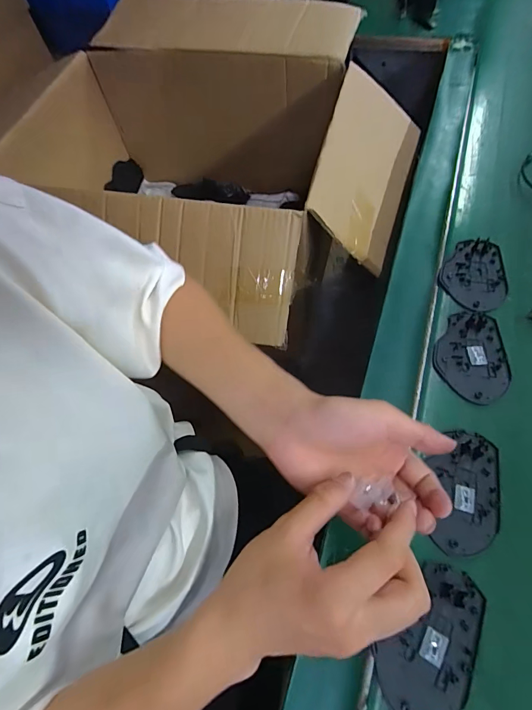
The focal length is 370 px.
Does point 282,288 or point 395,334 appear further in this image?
point 282,288

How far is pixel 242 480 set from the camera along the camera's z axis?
54.2 cm

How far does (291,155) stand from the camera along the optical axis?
782 mm

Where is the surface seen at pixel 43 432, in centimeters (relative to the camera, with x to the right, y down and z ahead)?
(-12.9, 4.5, 21.2)

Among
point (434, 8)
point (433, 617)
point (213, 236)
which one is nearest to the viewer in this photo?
point (433, 617)

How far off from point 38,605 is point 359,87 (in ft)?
2.637

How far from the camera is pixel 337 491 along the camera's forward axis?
0.255m

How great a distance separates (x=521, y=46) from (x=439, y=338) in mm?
762

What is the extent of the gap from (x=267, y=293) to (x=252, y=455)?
0.245m

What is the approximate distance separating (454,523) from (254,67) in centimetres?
77.5

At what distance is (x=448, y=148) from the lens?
575mm

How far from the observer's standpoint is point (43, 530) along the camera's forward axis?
0.226m

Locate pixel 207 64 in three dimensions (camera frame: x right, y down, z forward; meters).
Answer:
(-0.108, -0.542, 0.686)

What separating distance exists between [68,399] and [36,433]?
0.087 ft

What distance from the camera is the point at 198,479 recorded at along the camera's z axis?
455 millimetres

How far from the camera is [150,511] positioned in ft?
1.281

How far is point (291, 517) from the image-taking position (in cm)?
25.2

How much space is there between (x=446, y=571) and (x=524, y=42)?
3.293 feet

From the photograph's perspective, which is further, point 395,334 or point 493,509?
point 395,334

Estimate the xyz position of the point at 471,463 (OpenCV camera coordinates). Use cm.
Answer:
(19.5, 10.3, 35.0)

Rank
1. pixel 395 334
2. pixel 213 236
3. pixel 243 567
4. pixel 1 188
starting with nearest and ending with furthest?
pixel 1 188 → pixel 243 567 → pixel 395 334 → pixel 213 236

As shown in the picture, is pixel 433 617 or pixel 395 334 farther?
pixel 395 334

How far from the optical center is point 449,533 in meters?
0.323
